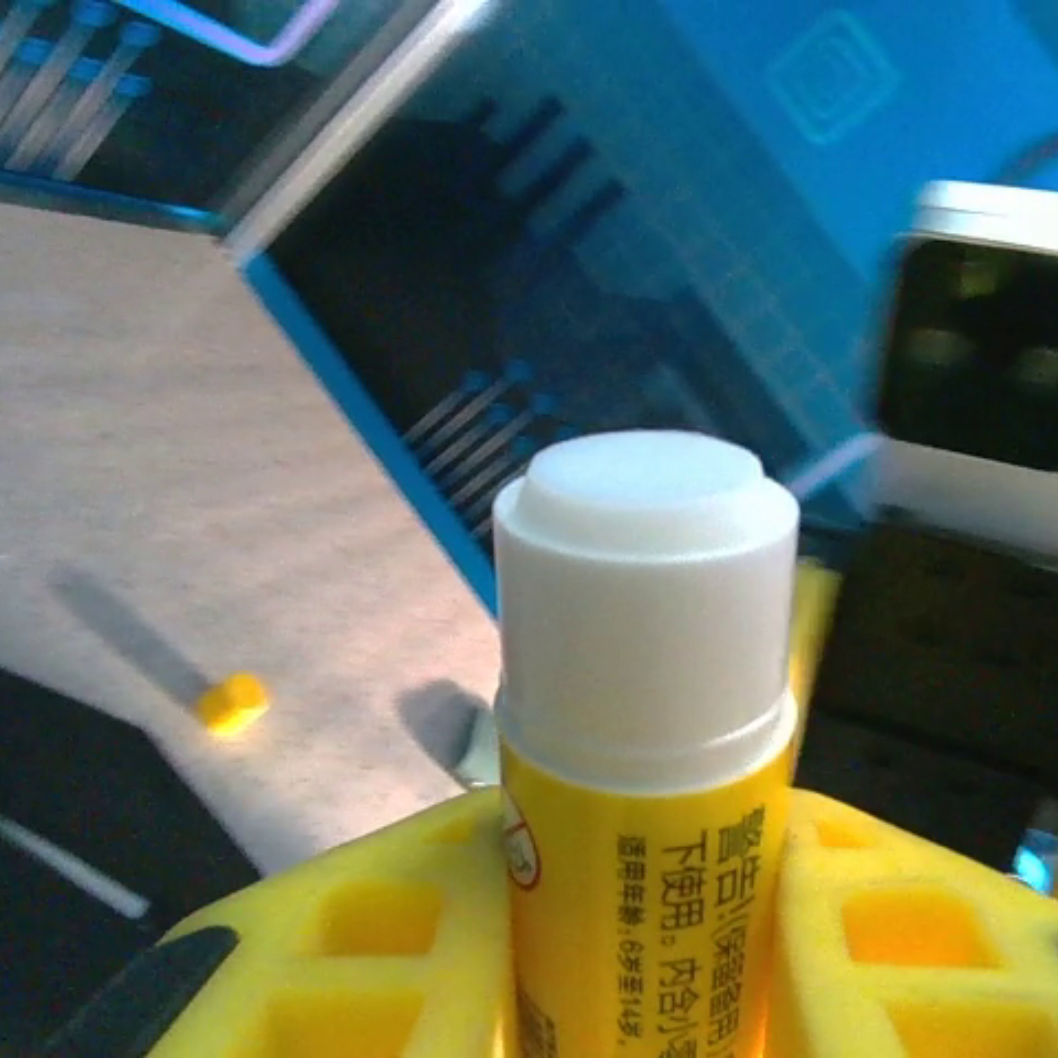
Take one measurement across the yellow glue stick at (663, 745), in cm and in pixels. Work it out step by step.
Physical size ≈ 2.2 cm
Edge pixels: (503, 745), (790, 745)
Size in the image = 790 − 503 = 287 px
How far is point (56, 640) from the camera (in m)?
0.413
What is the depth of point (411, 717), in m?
0.585
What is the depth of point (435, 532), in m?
0.774
